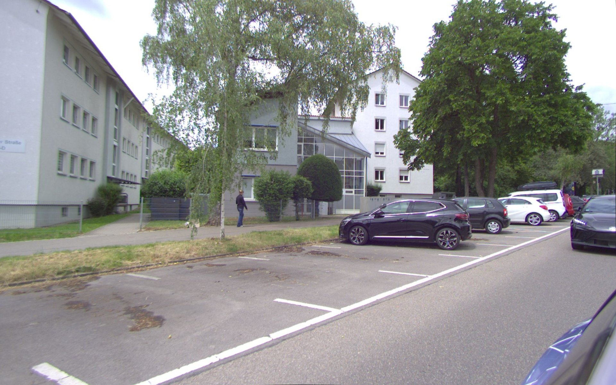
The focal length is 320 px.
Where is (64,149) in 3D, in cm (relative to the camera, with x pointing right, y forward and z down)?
(-1190, 1586, -188)

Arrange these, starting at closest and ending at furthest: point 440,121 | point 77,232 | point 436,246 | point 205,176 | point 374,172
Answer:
point 205,176 → point 436,246 → point 77,232 → point 440,121 → point 374,172

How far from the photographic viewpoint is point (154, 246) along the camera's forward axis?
8.43 meters

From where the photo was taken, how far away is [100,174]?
67.7ft

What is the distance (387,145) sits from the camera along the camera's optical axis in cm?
3389

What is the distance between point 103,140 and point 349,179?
2056 cm

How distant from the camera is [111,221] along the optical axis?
16094mm

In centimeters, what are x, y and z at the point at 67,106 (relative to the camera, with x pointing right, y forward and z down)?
(-1203, 1622, -403)

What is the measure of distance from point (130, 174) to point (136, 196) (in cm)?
269

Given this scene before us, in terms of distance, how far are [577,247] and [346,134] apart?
958 inches

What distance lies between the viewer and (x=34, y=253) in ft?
24.3

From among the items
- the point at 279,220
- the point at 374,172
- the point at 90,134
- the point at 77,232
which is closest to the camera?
the point at 77,232

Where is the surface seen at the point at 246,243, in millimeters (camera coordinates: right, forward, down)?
(-1653, 9251, 1512)

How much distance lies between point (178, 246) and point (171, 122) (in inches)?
125

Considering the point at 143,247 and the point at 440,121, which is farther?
the point at 440,121

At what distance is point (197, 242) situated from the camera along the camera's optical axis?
8990 mm

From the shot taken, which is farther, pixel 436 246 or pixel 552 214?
pixel 552 214

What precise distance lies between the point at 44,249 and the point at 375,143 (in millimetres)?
29739

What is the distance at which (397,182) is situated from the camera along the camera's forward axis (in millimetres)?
33866

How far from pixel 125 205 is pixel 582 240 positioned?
28.8 m

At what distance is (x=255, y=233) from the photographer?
427 inches

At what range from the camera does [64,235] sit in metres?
10.8
